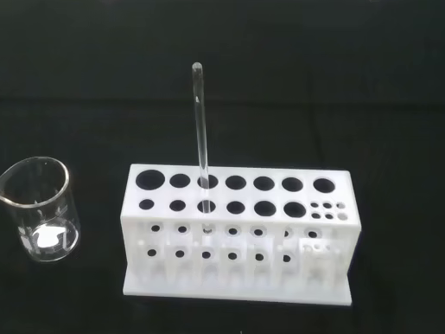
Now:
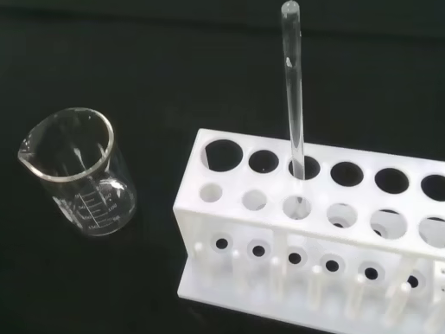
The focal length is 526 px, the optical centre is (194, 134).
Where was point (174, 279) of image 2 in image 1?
[118, 282]
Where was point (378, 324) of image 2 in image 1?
[267, 288]
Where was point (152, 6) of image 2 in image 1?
[72, 91]
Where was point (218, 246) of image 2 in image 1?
[149, 254]
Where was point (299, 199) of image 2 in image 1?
[207, 201]
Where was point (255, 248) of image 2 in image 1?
[177, 253]
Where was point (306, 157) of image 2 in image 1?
[209, 175]
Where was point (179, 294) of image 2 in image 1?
[124, 292]
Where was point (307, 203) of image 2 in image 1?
[212, 203]
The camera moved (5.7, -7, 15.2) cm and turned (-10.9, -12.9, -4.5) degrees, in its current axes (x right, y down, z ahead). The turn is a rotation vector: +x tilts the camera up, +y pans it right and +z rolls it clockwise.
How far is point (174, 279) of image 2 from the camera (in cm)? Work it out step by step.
In image 1: (118, 282)
Lens distortion: small
With the camera's turn undone = (118, 282) rotated by (10.9, 12.9, 4.5) degrees = (231, 176)
Disparity in y = 176 - 279 = -103 px
Pixels from centre = 176 - 134 = 42 px
Depth = (focal length × move down - pixels from centre × move ahead) / disparity = (526 × (-7) - 42 × 15.2) / (-103) = (-3682 - 638.4) / (-103) = -4320.4 / (-103) = 41.9 cm
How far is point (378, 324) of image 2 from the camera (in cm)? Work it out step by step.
In image 1: (267, 288)
Lens distortion: small
With the camera's turn undone = (267, 288) rotated by (10.9, 12.9, 4.5) degrees = (380, 199)
Disparity in y = 199 - 324 = -125 px
Pixels from centre = 199 - 134 = 65 px
Depth = (focal length × move down - pixels from centre × move ahead) / disparity = (526 × (-7) - 65 × 15.2) / (-125) = (-3682 - 988) / (-125) = -4670 / (-125) = 37.4 cm
